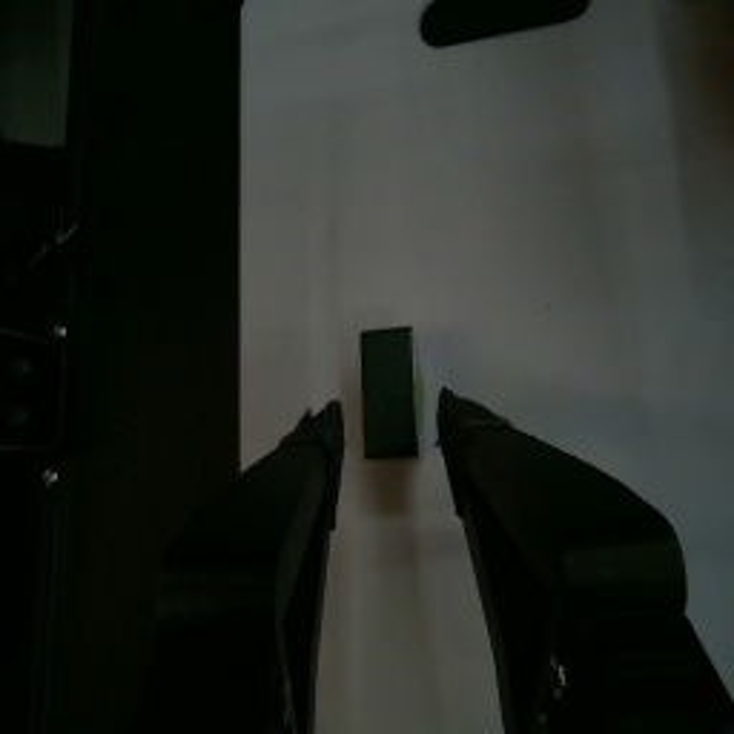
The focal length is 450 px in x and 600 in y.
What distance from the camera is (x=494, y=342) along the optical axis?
7.79 inches

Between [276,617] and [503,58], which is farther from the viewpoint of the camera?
[503,58]

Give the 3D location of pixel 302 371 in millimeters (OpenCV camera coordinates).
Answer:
(-32, 1, 210)

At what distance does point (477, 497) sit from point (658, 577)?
50 millimetres

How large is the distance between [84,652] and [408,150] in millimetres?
237

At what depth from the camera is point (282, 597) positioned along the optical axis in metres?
0.07

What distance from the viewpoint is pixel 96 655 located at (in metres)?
0.21

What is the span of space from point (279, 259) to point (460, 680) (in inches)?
6.44

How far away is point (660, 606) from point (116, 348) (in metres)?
0.24

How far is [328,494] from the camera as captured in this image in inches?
4.79

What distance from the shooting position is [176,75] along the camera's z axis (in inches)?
9.80

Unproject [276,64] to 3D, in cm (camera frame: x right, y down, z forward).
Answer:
(-5.0, -12.1, 23.7)

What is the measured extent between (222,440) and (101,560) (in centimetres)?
7.5

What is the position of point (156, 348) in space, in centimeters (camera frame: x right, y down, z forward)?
(-10.9, -0.7, 22.8)

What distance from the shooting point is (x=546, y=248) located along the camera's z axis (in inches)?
7.87

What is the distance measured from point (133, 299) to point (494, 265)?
0.600 ft

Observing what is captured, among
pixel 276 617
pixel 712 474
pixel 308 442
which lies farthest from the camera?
pixel 712 474

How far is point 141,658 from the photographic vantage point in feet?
0.68

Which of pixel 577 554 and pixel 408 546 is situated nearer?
pixel 577 554

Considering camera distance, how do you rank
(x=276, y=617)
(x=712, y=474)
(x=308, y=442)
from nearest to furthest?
(x=276, y=617) < (x=308, y=442) < (x=712, y=474)

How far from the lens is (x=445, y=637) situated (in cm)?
18.8

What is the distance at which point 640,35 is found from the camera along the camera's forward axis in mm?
206
